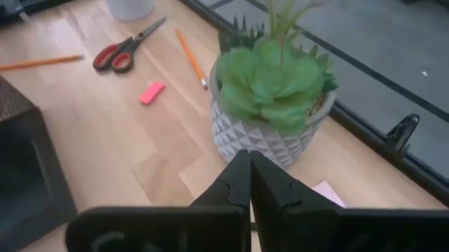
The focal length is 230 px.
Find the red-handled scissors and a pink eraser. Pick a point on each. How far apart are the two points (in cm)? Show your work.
Red-handled scissors: pixel (114, 58), depth ~ 41.5 cm
Pink eraser: pixel (153, 90), depth ~ 38.0 cm
Gap in the image plane ~ 10.4 cm
Depth gap = 41.5 - 38.0 = 3.5 cm
Distance = sqrt(gap in the image plane**2 + depth gap**2) = sqrt(10.4**2 + 3.5**2) = 11.0 cm
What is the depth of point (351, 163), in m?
0.33
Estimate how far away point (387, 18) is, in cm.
192.2
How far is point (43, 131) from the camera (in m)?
0.33
